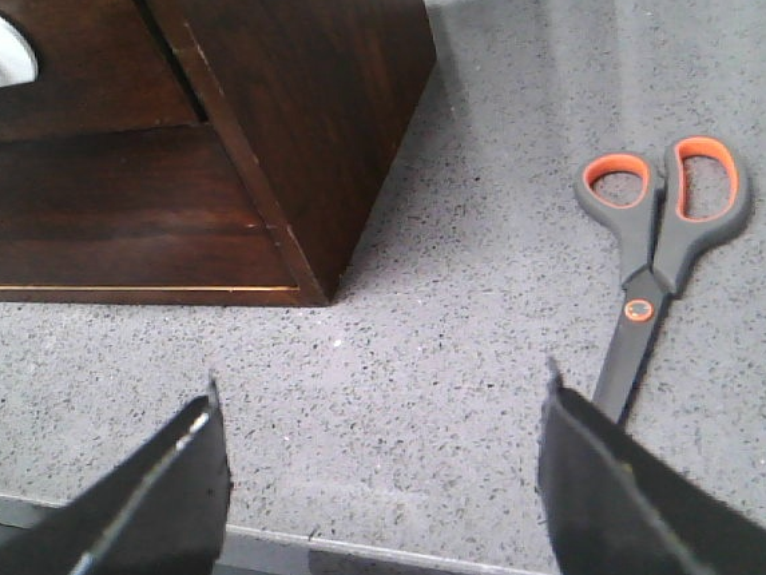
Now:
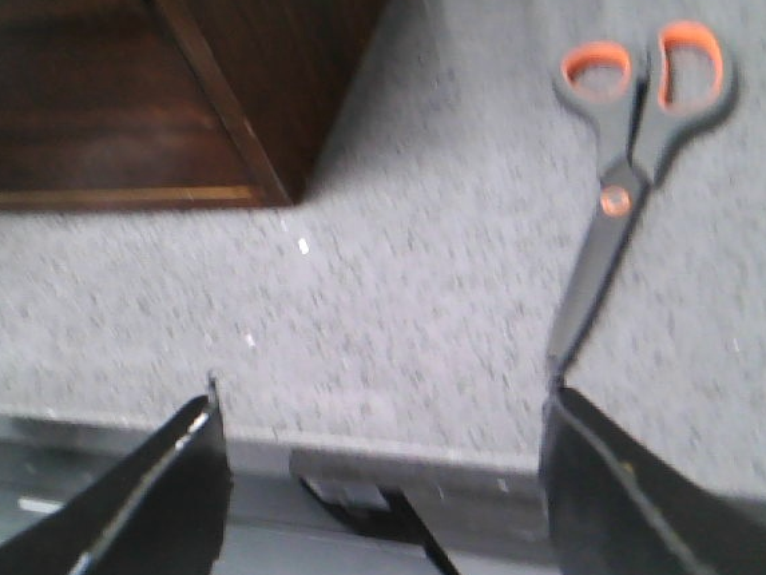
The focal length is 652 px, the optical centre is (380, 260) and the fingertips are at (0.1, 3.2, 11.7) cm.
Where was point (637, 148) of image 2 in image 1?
[658, 257]
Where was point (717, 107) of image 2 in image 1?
[733, 220]
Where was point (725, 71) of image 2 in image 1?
[740, 184]
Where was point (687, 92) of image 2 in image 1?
[705, 204]
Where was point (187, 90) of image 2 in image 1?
[233, 194]
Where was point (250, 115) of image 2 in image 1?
[290, 217]
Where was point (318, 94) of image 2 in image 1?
[353, 196]
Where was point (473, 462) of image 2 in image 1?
[506, 572]
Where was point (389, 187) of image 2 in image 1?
[420, 288]
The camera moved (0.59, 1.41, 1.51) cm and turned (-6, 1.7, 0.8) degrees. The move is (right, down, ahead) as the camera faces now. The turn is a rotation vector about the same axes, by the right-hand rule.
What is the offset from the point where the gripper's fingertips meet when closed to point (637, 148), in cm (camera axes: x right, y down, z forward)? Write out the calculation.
Same point in image 1: (658, 257)
Lens distortion: small
Without the rotation = (658, 257) rotated by (6, -1.7, -0.8) degrees = (637, 185)
Disparity in y = 185 - 148 = 37 px
Pixels from centre = 185 - 260 = -75 px
Depth = (focal length · move down - pixels from centre · move ahead) / disparity = (652 · 1.41 - (-75) · 1.51) / 37 = (919.32 - (-113.25)) / 37 = 1032.57 / 37 = 27.9 cm
Right of the camera ≈ 10.8 cm
Down from the camera ≈ -4.7 cm
From the fingertips = (right, down, depth) - fingertips = (10.8, -4.7, 27.9) - (0.1, 3.2, 11.7) = (10.7, -7.9, 16.2) cm
If I closed now, would that point be between the fingertips? no
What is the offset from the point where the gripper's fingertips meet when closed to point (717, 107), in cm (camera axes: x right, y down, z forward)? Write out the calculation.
Same point in image 1: (733, 220)
Lens distortion: small
Without the rotation = (733, 220) rotated by (6, -1.7, -0.8) degrees = (711, 147)
Disparity in y = 147 - 107 = 40 px
Pixels from centre = 147 - 260 = -113 px
Depth = (focal length · move down - pixels from centre · move ahead) / disparity = (652 · 1.41 - (-113) · 1.51) / 40 = (919.32 - (-170.63)) / 40 = 1089.95 / 40 = 27.2 cm
Right of the camera ≈ 13.9 cm
Down from the camera ≈ -6.3 cm
From the fingertips = (right, down, depth) - fingertips = (13.9, -6.3, 27.2) - (0.1, 3.2, 11.7) = (13.8, -9.5, 15.5) cm
If I closed now, would that point be between the fingertips? no
